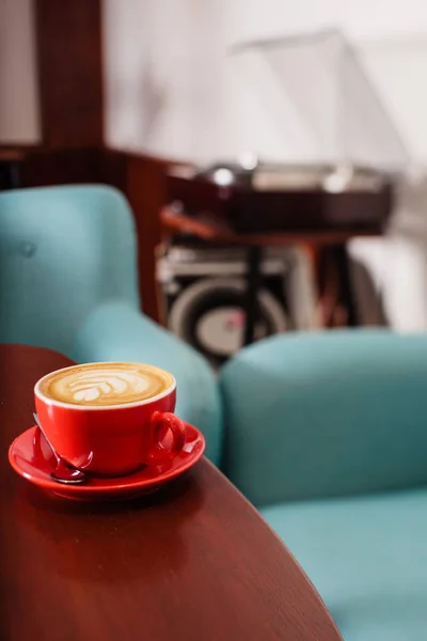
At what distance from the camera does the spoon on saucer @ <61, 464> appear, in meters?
Maybe 0.85 meters.
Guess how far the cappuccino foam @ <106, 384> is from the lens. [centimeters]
Roughly 88 centimeters from the viewpoint.
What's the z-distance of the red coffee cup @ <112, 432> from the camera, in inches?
I'd estimate 33 inches.
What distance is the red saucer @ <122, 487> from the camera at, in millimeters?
I'd say 821 millimeters.
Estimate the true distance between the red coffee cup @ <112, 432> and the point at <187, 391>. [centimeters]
Roughly 35 centimeters.
